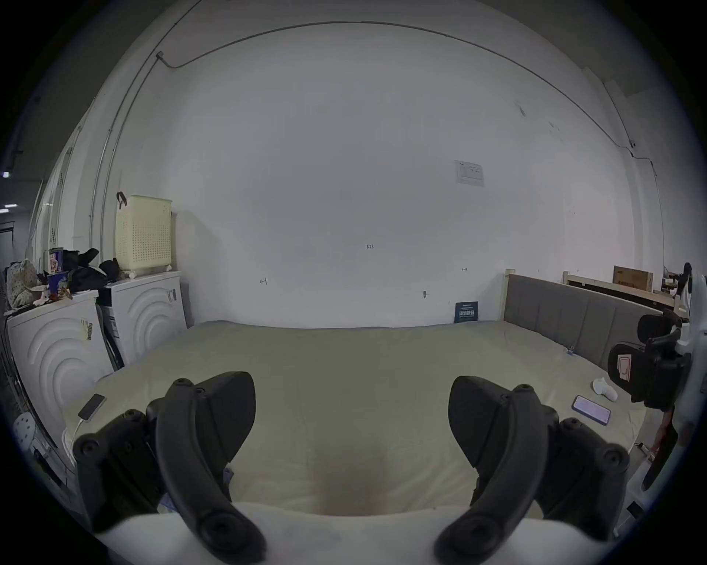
<question>Can you tell how far the surface at (x=331, y=454) is from the camera, in millimetres?</question>
<answer>360 mm.</answer>
<question>Can you tell how far the surface at (x=480, y=172) is from the camera, in millimetres?</question>
<answer>1102 mm.</answer>
<question>Can you tell how far the surface at (x=494, y=292) is from the camera, in millimetres?</question>
<answer>1221 mm.</answer>
